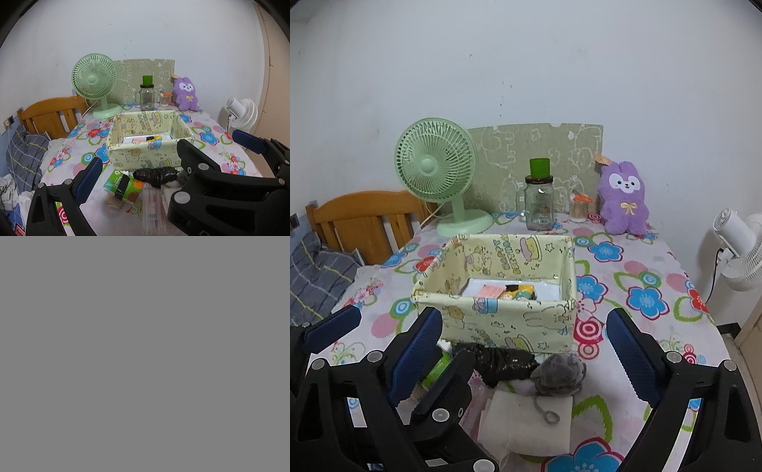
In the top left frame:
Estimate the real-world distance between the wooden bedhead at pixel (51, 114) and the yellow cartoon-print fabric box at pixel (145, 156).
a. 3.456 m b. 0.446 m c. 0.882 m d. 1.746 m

c.

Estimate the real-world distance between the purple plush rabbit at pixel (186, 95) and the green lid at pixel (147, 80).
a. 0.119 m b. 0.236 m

b.

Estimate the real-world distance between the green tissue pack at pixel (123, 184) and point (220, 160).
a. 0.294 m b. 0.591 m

a.

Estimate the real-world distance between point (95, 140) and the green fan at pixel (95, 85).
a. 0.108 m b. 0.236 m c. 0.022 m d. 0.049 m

b.

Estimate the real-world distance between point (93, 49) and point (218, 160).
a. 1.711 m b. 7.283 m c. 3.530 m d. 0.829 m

d.

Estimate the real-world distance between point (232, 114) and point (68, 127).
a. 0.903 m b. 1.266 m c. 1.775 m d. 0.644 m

b.

